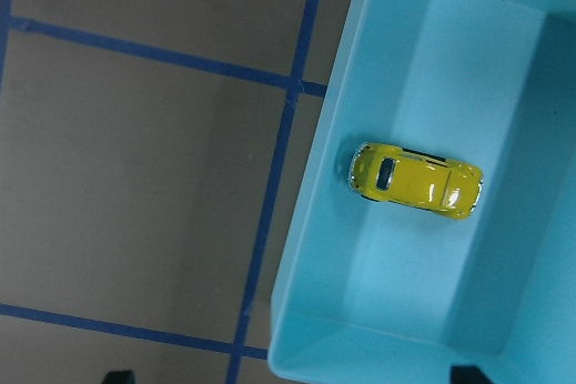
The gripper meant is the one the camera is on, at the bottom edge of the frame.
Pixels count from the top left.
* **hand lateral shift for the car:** Right by 4.0 inches
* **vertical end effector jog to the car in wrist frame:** Up by 1.8 inches
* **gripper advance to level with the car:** 10.2 inches
